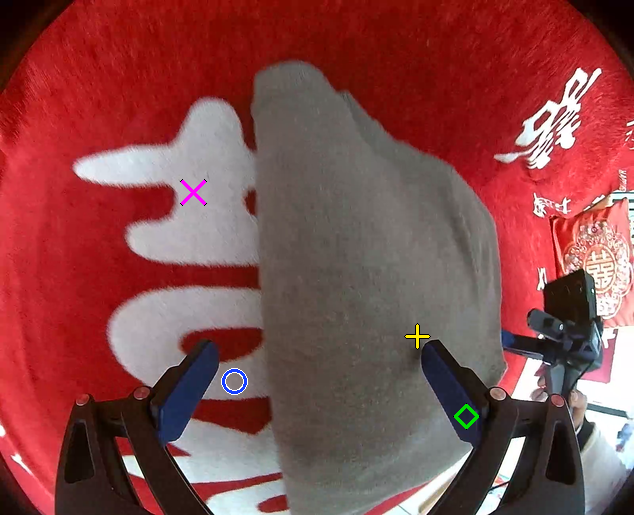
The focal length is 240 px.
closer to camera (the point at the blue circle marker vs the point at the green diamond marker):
The point at the green diamond marker.
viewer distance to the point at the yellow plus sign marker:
11.6 cm.
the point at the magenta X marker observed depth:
11.2 cm.
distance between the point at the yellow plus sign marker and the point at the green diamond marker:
5.6 cm.
